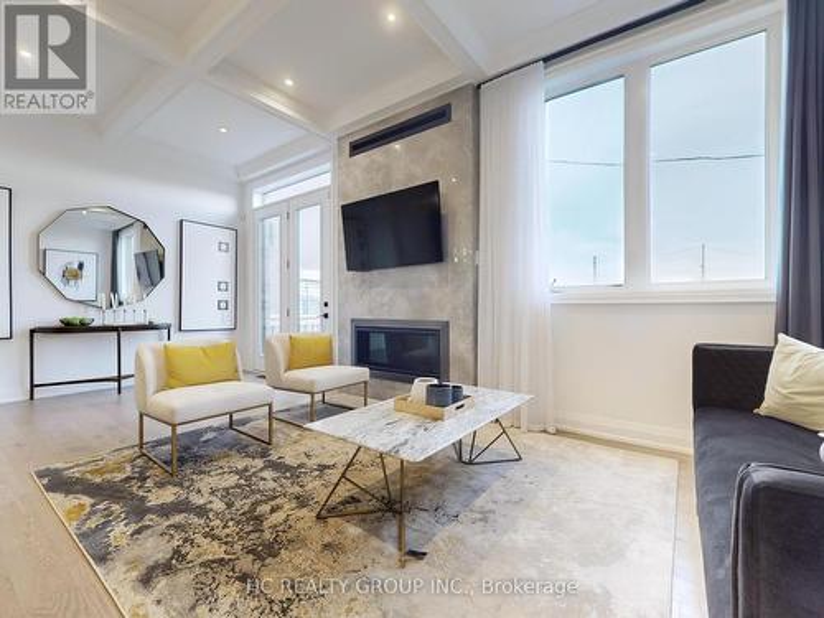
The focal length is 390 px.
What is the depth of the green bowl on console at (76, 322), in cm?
408.2
